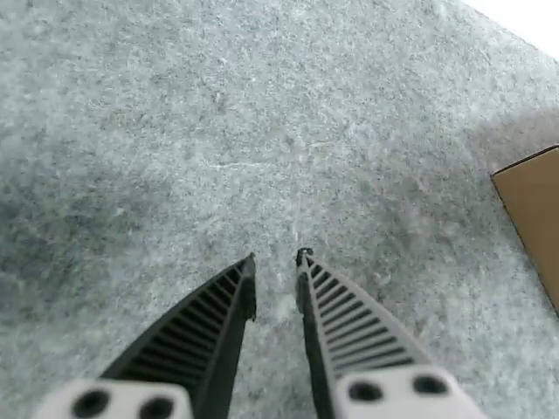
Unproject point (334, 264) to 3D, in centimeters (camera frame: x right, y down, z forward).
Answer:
(2.9, 3.0, 21.1)

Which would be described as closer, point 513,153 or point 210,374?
point 210,374

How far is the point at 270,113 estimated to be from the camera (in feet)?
0.75

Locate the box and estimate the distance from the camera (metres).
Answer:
(533, 205), 0.271 metres

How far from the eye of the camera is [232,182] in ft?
0.66

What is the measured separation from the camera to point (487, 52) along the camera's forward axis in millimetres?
344

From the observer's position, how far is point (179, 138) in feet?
0.65

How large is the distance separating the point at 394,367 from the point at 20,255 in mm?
143

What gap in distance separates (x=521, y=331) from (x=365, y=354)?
0.22m

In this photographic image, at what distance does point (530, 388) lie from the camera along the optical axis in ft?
0.79

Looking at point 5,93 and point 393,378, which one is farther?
point 5,93

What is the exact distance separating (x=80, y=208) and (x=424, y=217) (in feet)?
0.64

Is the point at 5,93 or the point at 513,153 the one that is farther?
the point at 513,153

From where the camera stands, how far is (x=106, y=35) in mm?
200

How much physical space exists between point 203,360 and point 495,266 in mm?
237

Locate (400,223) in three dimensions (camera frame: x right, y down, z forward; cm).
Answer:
(7.4, 0.9, 24.1)

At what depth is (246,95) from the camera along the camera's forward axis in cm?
22.5

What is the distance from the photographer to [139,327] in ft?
0.53
